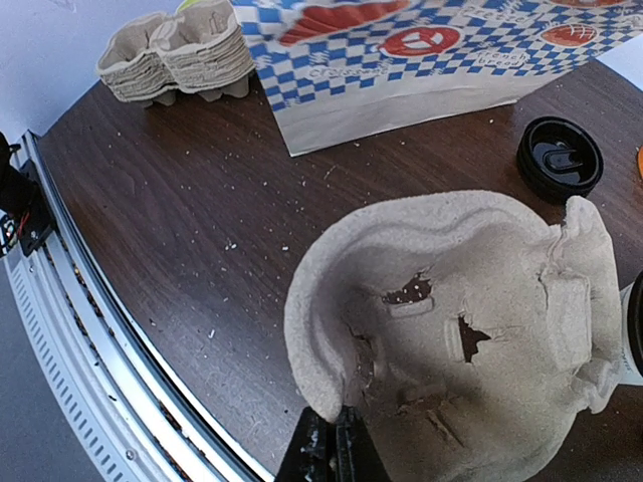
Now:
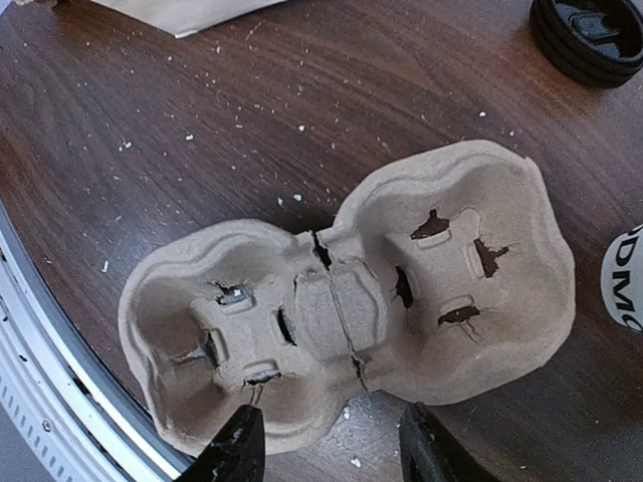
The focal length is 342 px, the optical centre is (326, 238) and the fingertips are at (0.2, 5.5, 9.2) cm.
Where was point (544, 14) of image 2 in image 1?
[524, 159]
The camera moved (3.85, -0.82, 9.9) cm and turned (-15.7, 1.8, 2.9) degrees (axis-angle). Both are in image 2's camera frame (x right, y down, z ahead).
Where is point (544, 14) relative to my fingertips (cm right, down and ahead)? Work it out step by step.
In image 1: (524, 159)
Lens distortion: too large to triangulate
Depth ≈ 15.6 cm
Right of the camera ≈ 14.1 cm
Down from the camera ≈ -14.5 cm
From the fingertips = (right, down, depth) - fingertips = (14.1, -14.5, 15.6) - (0.2, 5.5, 9.2) = (13.9, -20.0, 6.4) cm
Would the fingertips close on that exact spot? no
